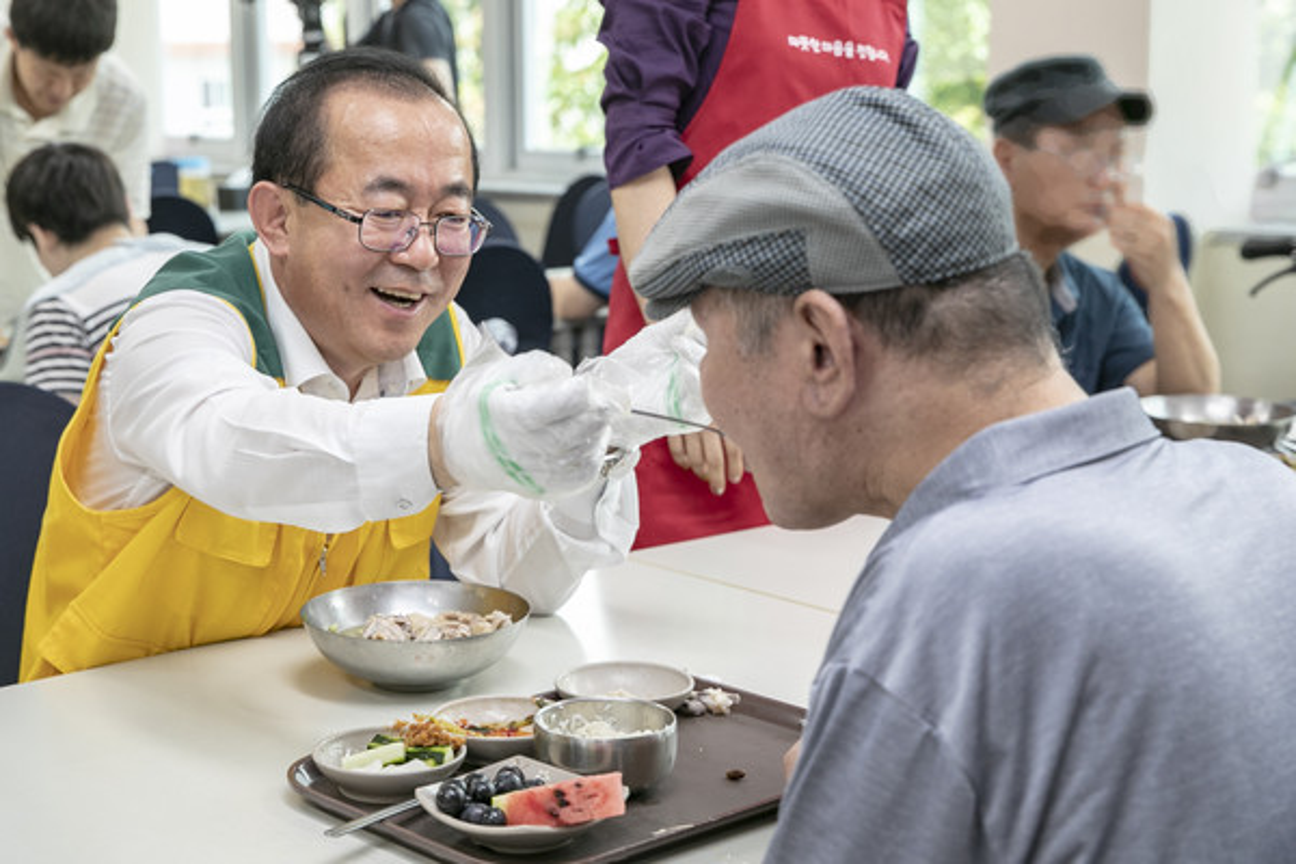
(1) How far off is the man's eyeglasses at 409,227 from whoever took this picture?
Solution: It's about 2.23 m away.
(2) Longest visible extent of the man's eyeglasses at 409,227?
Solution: It measures roughly 0.19 m.
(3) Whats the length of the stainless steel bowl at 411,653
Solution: Probably 0.18 m.
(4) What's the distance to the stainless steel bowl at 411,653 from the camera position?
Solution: That's 2.05 m.
